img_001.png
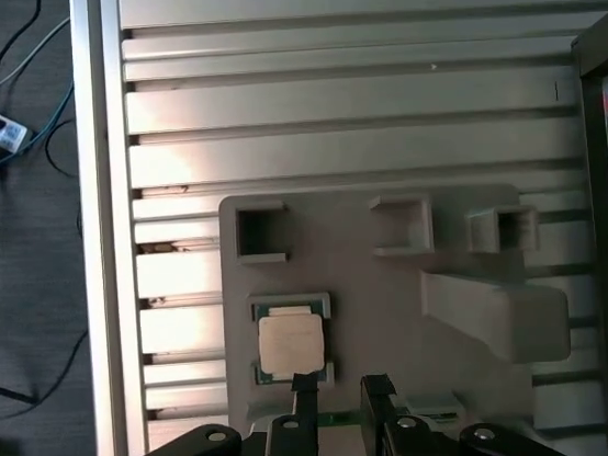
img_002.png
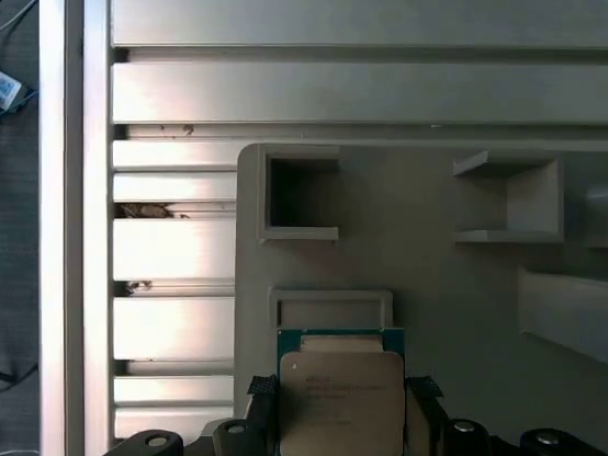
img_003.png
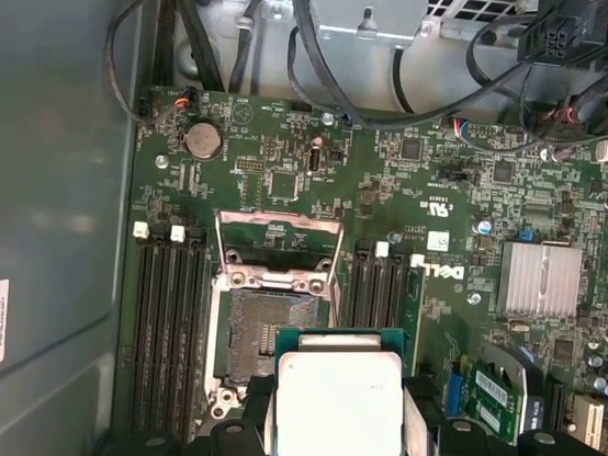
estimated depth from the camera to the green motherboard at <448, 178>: 0.26m.
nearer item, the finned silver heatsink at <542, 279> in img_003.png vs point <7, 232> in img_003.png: Point <7, 232> in img_003.png.
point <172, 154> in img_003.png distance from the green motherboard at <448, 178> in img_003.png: 0.17m.
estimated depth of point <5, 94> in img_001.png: 1.15m.
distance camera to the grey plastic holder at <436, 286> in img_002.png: 0.21m.
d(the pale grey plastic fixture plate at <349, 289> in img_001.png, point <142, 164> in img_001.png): 0.17m.
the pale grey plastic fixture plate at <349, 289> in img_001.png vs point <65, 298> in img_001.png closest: The pale grey plastic fixture plate at <349, 289> in img_001.png.
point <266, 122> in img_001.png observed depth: 0.32m.
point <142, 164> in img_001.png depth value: 0.32m.
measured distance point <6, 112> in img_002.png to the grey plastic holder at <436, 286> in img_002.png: 1.16m.
